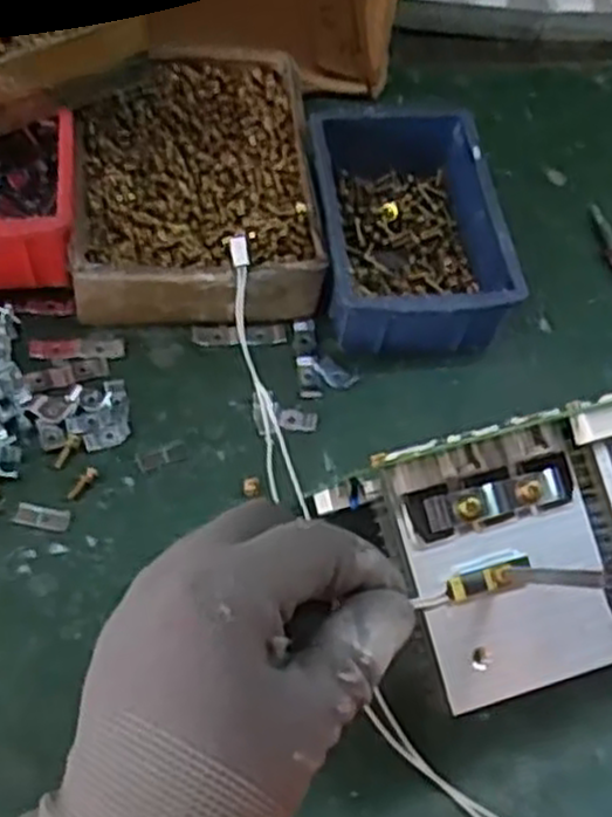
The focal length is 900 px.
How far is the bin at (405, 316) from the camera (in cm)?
49.1
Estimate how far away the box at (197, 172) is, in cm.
50.9
